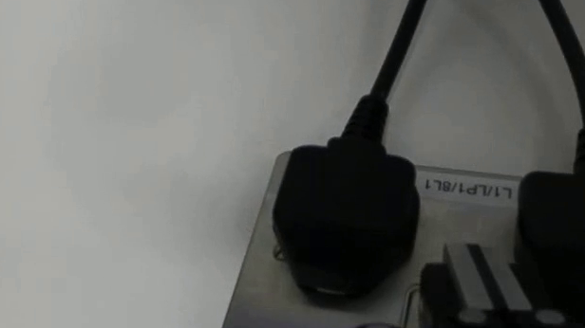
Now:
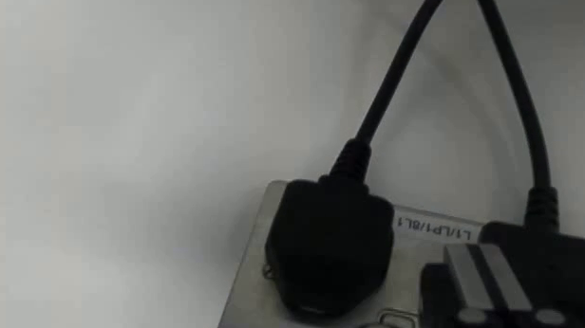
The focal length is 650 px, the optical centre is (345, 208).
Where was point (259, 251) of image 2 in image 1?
[269, 231]
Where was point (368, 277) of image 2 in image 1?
[389, 253]
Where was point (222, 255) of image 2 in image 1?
[230, 237]
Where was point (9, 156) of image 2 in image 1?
[6, 153]
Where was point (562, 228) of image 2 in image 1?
out of view
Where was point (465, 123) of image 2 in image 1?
[499, 67]
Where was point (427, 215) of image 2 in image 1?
[459, 174]
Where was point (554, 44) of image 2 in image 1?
out of view
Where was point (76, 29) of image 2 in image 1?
[74, 17]
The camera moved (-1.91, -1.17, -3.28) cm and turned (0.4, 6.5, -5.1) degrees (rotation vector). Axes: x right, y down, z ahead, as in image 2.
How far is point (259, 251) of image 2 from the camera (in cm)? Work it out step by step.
Same point in image 1: (269, 231)
Lens distortion: small
Corrected for the turn = (269, 231) rotated by (-0.4, -6.5, 5.1) degrees = (191, 226)
Shift in x = 191 − 259 = -68 px
Pixels from centre = 191 − 345 = -154 px
Depth = (focal length × move right − pixels from centre × move ahead) ÷ shift = (650 × (-1.91) − (-154) × (-3.28)) ÷ (-68) = (-1241.5 − 505.12) ÷ (-68) = -1746.62 ÷ (-68) = 25.7 cm
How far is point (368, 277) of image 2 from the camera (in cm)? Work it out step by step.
Same point in image 1: (389, 253)
Lens distortion: small
Corrected for the turn = (389, 253) rotated by (-0.4, -6.5, 5.1) degrees = (311, 258)
Shift in x = 311 − 368 = -57 px
Pixels from centre = 311 − 345 = -34 px
Depth = (focal length × move right − pixels from centre × move ahead) ÷ shift = (650 × (-1.91) − (-34) × (-3.28)) ÷ (-57) = (-1241.5 − 111.52) ÷ (-57) = -1353.02 ÷ (-57) = 23.7 cm
